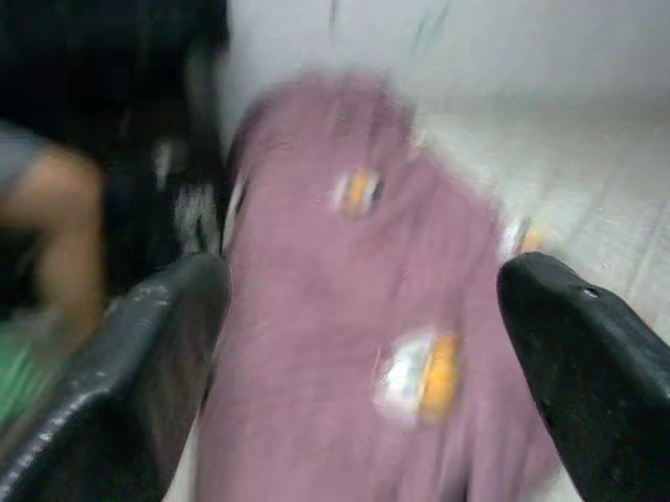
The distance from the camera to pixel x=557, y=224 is 720 millimeters.
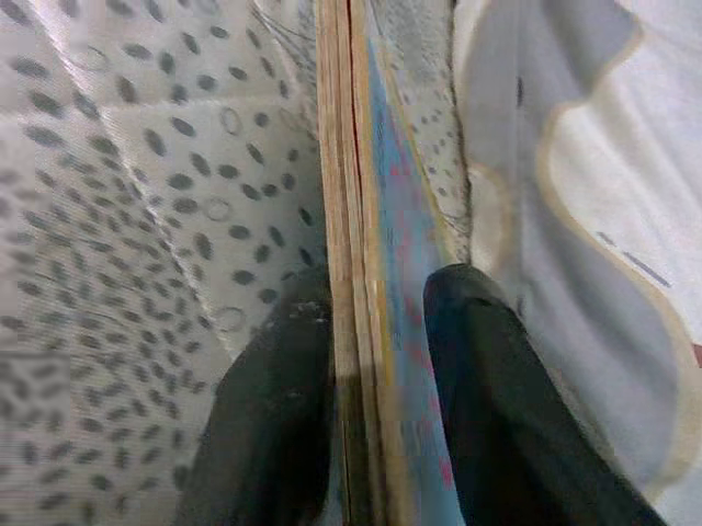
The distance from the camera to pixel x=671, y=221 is 210 millimeters.
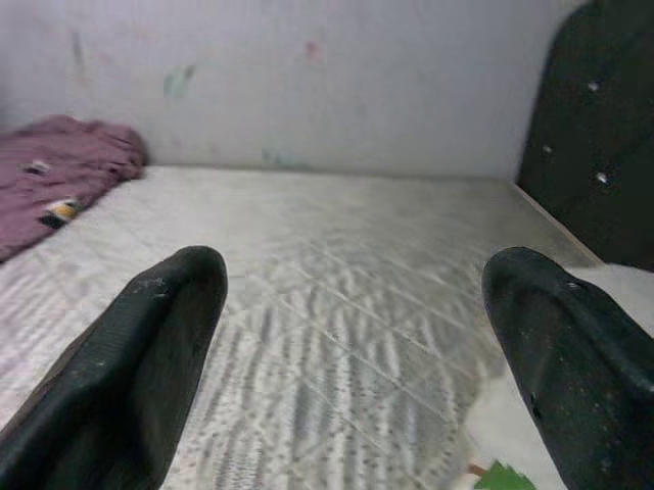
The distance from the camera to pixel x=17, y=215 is 944 millimeters.
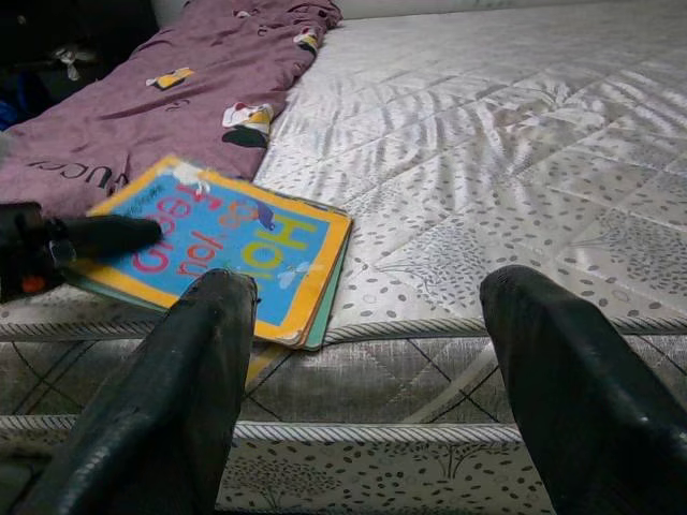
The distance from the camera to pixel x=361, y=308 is 307 millimeters.
